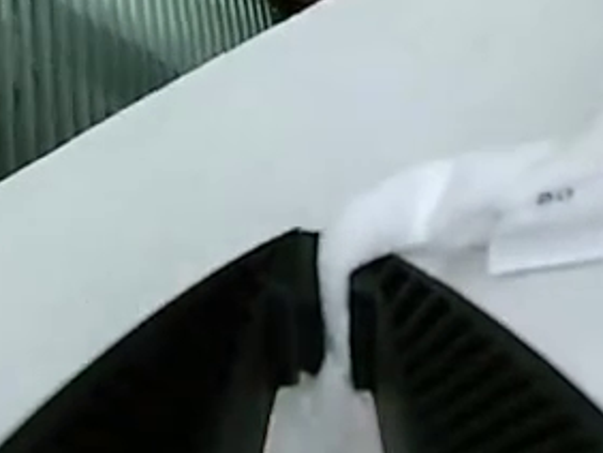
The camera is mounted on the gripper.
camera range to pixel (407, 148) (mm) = 371
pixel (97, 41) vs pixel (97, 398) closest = pixel (97, 398)
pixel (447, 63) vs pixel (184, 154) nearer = pixel (447, 63)
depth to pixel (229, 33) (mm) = 1086
